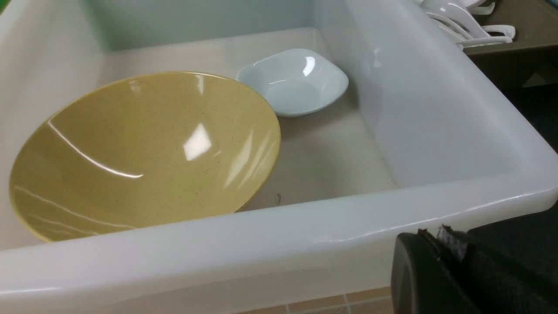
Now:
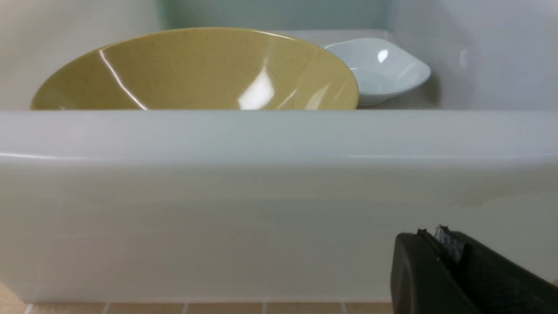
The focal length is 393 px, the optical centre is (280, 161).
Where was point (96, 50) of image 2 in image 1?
[46, 122]
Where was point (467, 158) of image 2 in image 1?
[329, 248]
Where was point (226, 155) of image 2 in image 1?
[172, 270]
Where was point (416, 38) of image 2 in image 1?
[338, 41]
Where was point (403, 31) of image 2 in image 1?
[327, 30]
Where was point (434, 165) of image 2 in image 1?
[309, 255]
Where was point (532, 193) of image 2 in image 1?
[377, 255]
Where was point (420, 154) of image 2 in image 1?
[299, 249]
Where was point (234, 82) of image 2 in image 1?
[177, 123]
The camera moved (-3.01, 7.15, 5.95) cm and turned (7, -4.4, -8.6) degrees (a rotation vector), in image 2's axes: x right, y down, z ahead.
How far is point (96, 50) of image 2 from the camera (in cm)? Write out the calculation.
In image 1: (46, 122)
Lens distortion: small
Corrected for the turn = (46, 122) rotated by (-7, 4.4, 8.6) degrees = (91, 140)
Parallax in y = 140 - 50 = 90 px
Pixels from centre = 140 - 161 = -21 px
Depth = (focal length * move down - pixels from centre * move ahead) / parallax = (393 * 7.15 - (-21) * 5.95) / 90 = (2809.95 - (-124.95)) / 90 = 2934.9 / 90 = 32.6 cm
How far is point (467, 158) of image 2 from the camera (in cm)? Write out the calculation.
In image 1: (329, 248)
Lens distortion: small
Corrected for the turn = (329, 248) rotated by (-7, 4.4, 8.6) degrees = (344, 310)
Parallax in y = 310 - 158 = 152 px
Pixels from centre = 310 - 161 = 149 px
Depth = (focal length * move down - pixels from centre * move ahead) / parallax = (393 * 7.15 - 149 * 5.95) / 152 = (2809.95 - 886.55) / 152 = 1923.4 / 152 = 12.7 cm
